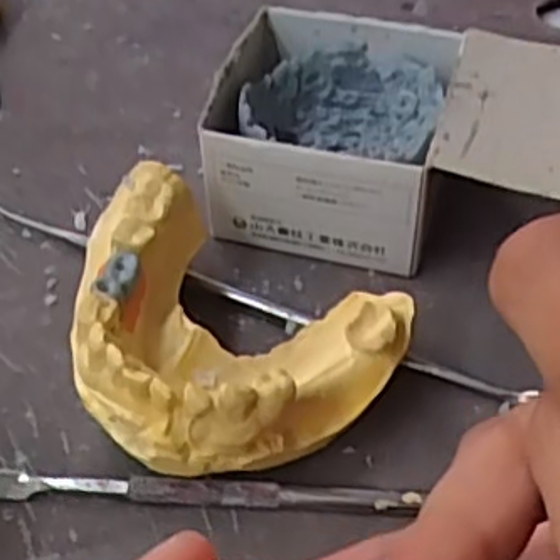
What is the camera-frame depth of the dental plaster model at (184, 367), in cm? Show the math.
Edge pixels: (91, 230), (385, 387)
Real span across the view ≈ 7.0 cm
Span in the image = sqrt((385 - 91)^2 + (387 - 230)^2) = 333 px
Focal length ≈ 940 px
Distance = focal length * real span / span in the image = 940 * 7.0 / 333 = 19.8 cm
